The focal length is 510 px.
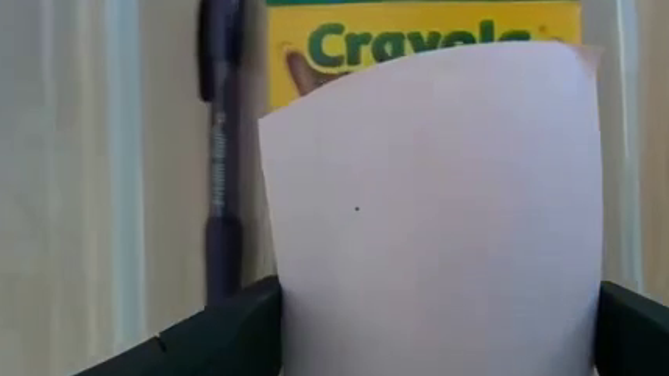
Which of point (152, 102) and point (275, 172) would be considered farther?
point (152, 102)

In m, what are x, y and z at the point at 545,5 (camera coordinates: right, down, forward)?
(0.047, -0.041, 0.110)

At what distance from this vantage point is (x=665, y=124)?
0.138 metres

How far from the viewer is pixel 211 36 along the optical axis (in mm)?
168

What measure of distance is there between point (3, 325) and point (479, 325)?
17.0 centimetres

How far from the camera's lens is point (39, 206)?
0.605 feet

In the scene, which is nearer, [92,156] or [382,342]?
[382,342]

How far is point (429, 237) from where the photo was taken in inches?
3.72

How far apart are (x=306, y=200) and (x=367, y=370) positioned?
0.036 m

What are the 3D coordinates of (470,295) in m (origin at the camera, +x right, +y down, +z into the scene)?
(0.026, 0.021, 0.094)

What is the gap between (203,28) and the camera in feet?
0.559

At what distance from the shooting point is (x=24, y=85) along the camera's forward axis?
18.9 cm

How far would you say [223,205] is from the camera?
16.4 centimetres

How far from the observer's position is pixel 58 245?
182mm

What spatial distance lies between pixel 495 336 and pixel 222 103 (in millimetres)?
112

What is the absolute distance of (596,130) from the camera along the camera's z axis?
98 mm

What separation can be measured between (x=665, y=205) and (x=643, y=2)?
6.0 centimetres

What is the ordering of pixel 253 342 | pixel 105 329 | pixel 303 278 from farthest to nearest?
pixel 105 329, pixel 303 278, pixel 253 342

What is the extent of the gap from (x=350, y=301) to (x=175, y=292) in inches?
3.50

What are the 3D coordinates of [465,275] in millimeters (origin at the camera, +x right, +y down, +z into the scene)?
(25, 17, 94)

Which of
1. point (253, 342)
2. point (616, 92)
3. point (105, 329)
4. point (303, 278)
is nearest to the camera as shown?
point (253, 342)

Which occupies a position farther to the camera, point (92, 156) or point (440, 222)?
point (92, 156)
